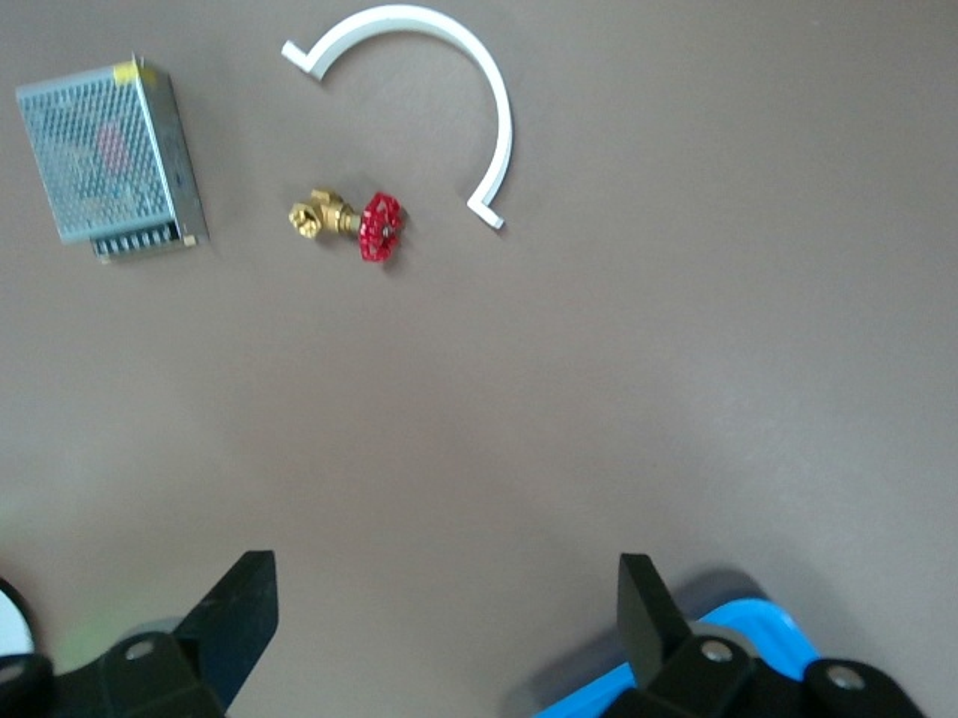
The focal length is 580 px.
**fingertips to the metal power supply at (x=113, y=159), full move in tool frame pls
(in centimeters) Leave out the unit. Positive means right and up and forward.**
[-26.7, 19.2, 28.3]

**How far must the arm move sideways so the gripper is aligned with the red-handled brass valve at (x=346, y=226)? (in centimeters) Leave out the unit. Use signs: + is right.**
-9.2

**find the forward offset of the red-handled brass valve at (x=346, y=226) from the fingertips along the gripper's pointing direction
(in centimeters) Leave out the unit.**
27.9

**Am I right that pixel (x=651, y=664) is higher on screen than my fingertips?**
no

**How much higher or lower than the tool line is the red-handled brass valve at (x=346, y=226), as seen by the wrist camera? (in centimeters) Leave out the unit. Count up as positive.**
14.1

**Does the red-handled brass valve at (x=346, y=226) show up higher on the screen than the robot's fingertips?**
yes

